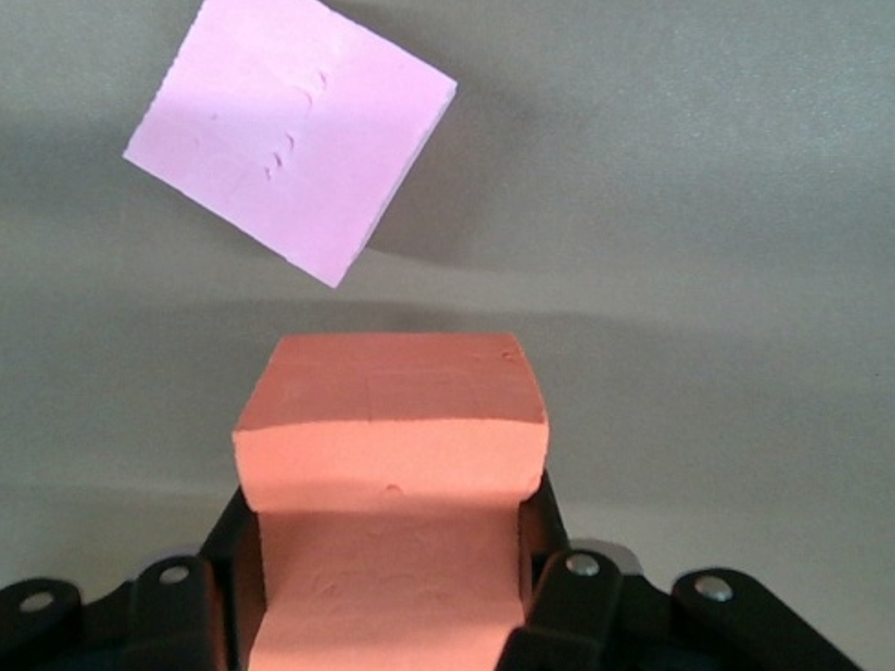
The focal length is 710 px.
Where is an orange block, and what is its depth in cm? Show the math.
Position in the image: (391, 450)
Opposite edges: (254, 506), (516, 506)
Size in pixels = 516 - 254 = 262 px
Physical size ≈ 5.2 cm
Distance = focal length * physical size / size in pixels = 710 * 5.2 / 262 = 14.1 cm
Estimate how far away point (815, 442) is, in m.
0.247
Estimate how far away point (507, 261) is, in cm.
23.9
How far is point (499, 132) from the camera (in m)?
0.233
